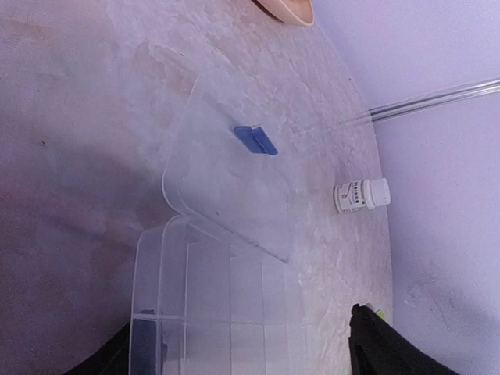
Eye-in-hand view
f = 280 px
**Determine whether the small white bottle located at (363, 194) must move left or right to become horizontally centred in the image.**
left

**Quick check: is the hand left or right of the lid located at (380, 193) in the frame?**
left

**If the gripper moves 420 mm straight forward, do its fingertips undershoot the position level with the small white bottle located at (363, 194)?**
No

